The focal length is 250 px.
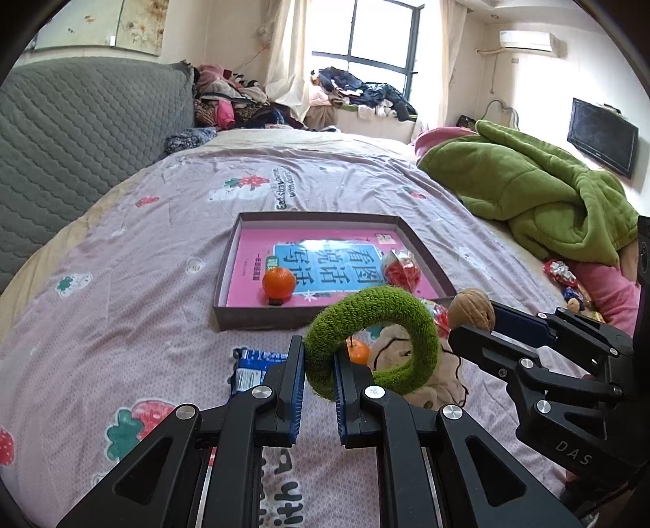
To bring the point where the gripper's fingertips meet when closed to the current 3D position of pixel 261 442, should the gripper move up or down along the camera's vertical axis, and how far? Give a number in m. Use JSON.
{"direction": "down", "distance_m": 0.018}

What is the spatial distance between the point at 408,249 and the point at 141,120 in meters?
1.191

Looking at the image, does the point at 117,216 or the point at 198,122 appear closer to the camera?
the point at 117,216

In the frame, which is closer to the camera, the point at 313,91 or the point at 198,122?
the point at 198,122

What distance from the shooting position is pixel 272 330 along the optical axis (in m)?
0.268

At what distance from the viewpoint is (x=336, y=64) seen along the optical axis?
7.800 ft

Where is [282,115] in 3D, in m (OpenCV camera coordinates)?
(-0.349, -1.463, 1.884)

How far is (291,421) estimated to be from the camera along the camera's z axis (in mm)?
71

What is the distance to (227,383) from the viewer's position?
0.692 ft

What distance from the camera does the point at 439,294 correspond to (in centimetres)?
32.8

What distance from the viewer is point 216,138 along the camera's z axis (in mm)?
1182

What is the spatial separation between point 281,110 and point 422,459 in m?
2.427

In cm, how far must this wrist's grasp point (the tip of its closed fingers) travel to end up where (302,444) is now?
10.7

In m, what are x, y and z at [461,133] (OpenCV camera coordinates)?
(0.514, -0.530, 0.700)

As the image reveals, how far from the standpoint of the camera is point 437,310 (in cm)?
23.7

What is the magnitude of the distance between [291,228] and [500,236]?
1.790 feet

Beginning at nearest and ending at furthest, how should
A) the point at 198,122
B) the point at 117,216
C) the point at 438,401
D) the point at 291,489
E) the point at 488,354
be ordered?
1. the point at 488,354
2. the point at 291,489
3. the point at 438,401
4. the point at 117,216
5. the point at 198,122

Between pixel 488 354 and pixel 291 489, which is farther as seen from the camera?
pixel 291 489

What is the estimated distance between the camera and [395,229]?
0.459 m

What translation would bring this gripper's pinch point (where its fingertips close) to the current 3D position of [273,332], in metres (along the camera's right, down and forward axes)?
(-0.052, 0.023, 0.136)

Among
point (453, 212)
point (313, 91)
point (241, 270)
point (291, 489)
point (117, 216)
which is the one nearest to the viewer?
point (291, 489)

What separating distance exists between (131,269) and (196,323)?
171 mm

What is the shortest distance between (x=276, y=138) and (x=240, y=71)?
1.592 m

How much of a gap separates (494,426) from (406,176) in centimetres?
76.4

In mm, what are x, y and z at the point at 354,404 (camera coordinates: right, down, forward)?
(11, 42, 76)

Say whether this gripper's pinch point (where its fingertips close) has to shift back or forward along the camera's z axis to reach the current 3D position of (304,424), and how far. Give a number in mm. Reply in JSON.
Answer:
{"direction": "forward", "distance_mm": 53}

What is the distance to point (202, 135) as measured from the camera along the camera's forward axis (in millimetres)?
1081
